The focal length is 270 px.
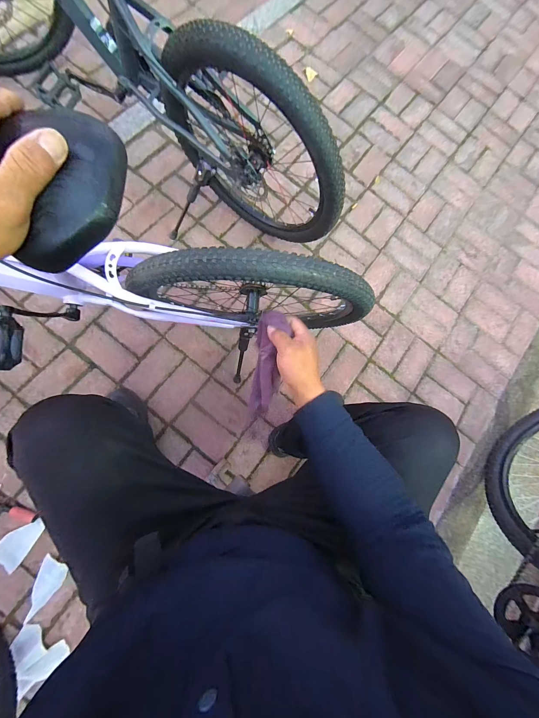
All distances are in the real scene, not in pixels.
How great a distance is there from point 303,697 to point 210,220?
1123mm

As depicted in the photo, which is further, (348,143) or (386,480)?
(348,143)

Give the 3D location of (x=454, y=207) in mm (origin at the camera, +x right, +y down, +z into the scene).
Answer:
(762, -627, 1132)

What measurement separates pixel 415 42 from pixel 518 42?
53.8cm

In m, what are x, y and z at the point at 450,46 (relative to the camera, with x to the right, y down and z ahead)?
(0.834, -1.442, 1.261)

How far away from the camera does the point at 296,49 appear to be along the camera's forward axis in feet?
3.818

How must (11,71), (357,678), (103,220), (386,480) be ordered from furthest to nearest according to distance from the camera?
(11,71)
(386,480)
(103,220)
(357,678)

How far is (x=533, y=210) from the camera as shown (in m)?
1.166

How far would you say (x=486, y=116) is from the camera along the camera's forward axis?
1222 mm

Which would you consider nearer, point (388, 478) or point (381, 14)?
point (388, 478)

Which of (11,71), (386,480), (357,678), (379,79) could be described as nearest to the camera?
(357,678)

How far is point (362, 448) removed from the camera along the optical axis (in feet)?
1.284

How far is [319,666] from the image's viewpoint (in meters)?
0.193

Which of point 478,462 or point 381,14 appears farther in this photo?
point 381,14

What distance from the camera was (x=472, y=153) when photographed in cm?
119.3

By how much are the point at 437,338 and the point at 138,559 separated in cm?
111.6

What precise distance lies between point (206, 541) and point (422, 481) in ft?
1.148

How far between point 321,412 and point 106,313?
800mm

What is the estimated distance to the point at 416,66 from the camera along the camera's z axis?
1229 millimetres

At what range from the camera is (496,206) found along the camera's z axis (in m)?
1.166

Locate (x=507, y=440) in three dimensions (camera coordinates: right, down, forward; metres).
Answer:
(0.838, 0.285, 0.971)

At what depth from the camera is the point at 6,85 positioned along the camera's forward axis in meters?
0.948

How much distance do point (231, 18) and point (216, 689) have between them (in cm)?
190.2
